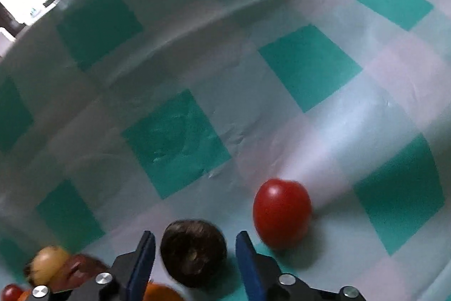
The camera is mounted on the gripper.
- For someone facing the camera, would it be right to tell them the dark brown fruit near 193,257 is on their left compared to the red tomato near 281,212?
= no
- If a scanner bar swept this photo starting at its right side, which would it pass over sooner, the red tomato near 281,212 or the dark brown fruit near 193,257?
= the red tomato
